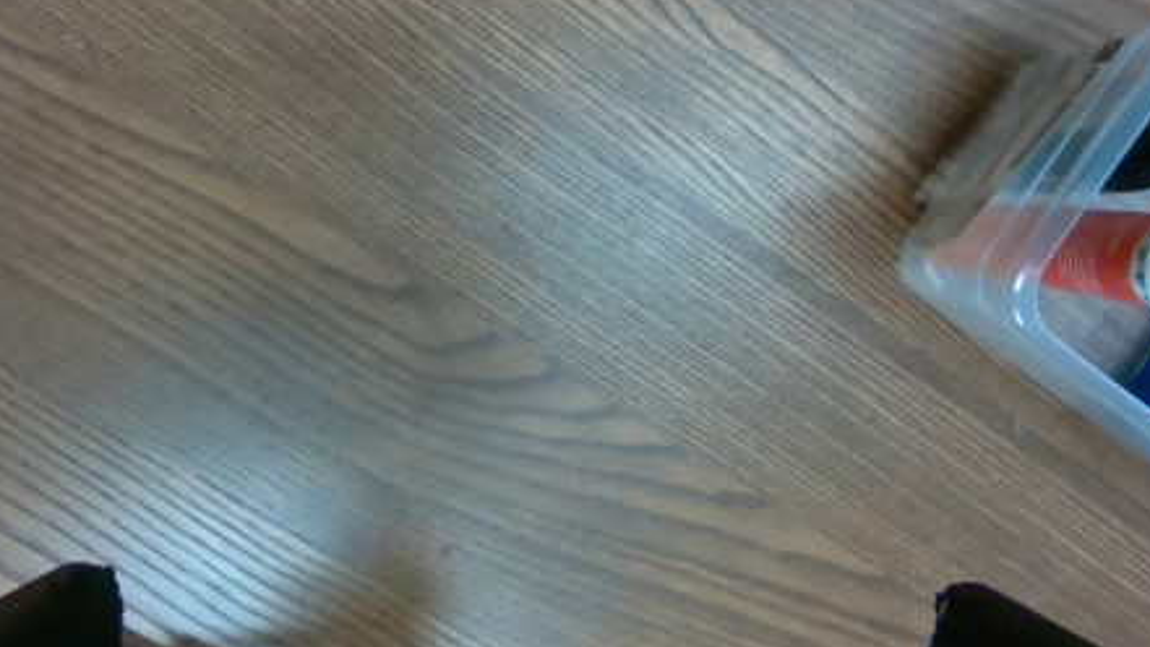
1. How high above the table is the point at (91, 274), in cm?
0.0
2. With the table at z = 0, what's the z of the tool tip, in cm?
26.1
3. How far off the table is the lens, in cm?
35.0
